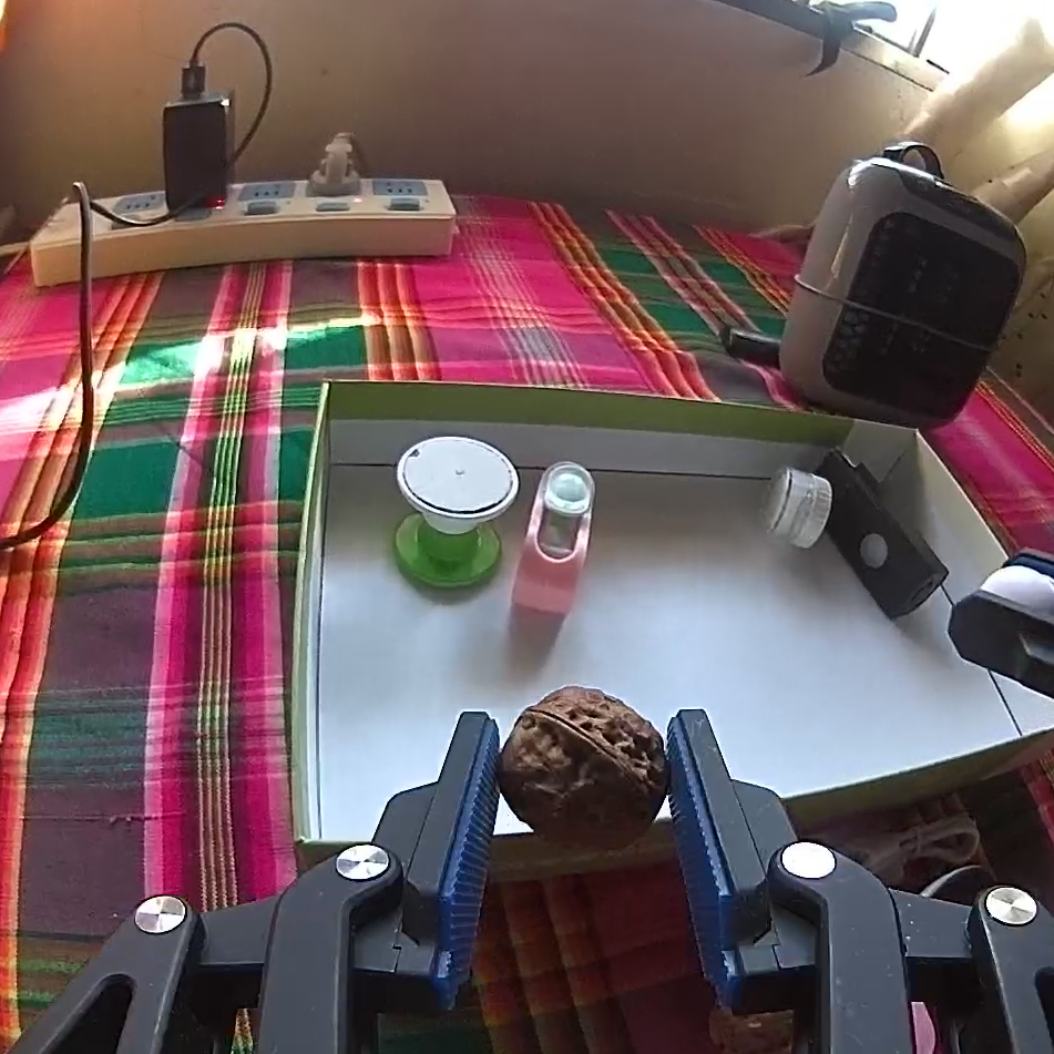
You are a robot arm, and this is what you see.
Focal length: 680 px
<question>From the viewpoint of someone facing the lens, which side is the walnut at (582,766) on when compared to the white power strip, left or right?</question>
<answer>Left.</answer>
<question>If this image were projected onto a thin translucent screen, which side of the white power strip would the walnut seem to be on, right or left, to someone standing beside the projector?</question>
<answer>Right.</answer>
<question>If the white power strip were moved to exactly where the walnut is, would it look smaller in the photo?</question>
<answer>No.</answer>
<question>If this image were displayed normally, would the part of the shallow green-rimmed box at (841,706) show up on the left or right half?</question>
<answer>Right.</answer>
